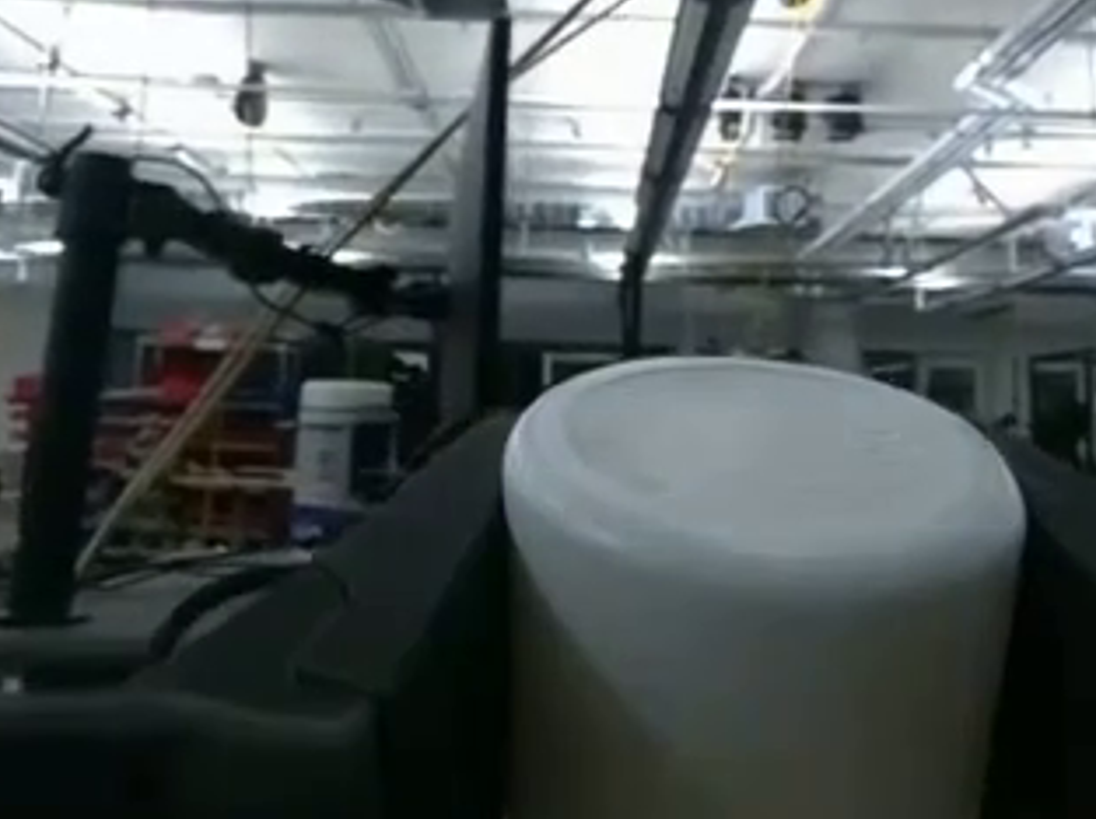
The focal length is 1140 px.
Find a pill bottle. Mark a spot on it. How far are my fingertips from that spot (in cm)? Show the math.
Where the fingertips would meet: pixel (734, 468), depth ≈ 11.0 cm
Pill bottle: pixel (765, 617), depth ≈ 7.4 cm
Ahead = object depth − fingertip depth = 7.4 − 11.0 = -3.6 cm
Right of the fingertips ≈ -0.1 cm
Down from the fingertips ≈ 0.4 cm
Distance = √(ahead² + right² + down²) = √((-3.6)² + (-0.1)² + 0.4²) = 3.6 cm
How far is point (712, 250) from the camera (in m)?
5.11
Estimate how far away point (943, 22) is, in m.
4.21
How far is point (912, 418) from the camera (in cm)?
9.3
